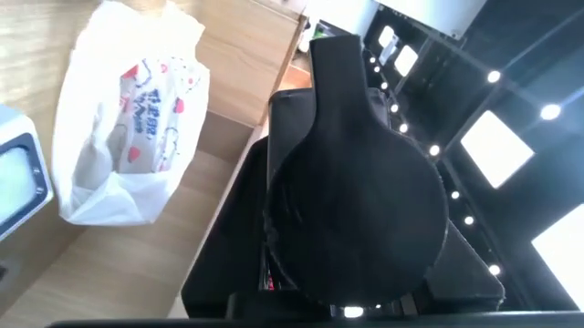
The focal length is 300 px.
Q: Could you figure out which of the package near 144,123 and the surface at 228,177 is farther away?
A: The surface at 228,177.
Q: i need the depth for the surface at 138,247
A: 62.2 cm.
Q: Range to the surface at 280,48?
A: 80.0 cm.
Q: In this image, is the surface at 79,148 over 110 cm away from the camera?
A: No.
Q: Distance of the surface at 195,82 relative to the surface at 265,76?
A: 35.1 cm.
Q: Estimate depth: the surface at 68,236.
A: 55.7 cm.
